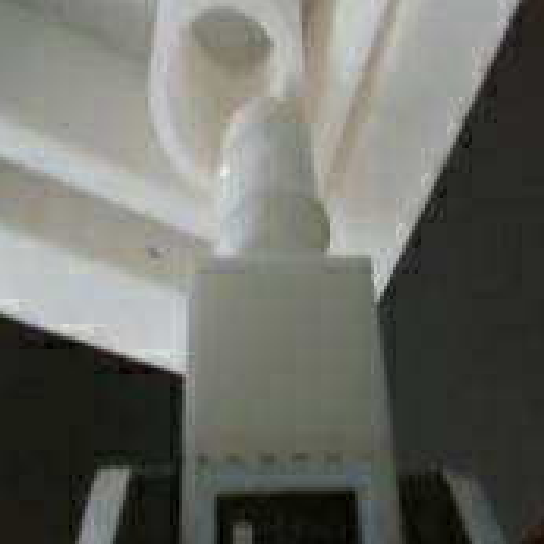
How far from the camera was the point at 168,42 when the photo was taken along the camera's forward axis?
0.101m

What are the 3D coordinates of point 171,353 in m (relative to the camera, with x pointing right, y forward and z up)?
(-0.028, 0.139, -0.013)

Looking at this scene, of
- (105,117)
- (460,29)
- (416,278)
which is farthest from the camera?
(416,278)

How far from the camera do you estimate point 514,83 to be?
0.142 m

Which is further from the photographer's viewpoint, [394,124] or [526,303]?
[526,303]

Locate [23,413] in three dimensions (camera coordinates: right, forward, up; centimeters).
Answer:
(-10.4, 20.6, -3.3)

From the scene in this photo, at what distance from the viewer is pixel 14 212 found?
0.389 ft

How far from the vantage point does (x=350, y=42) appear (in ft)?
0.341

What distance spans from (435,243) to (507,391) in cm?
6.3

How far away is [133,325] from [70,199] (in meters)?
0.025

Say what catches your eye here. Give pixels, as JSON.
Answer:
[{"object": "leg", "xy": [284, 338]}]

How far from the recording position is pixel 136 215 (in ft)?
0.426

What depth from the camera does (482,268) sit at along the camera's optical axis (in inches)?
6.85

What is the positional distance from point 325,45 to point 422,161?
26 millimetres

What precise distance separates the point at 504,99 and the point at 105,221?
0.368ft

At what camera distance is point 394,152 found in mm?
111

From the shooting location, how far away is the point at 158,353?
0.138m

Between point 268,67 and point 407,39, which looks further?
point 268,67
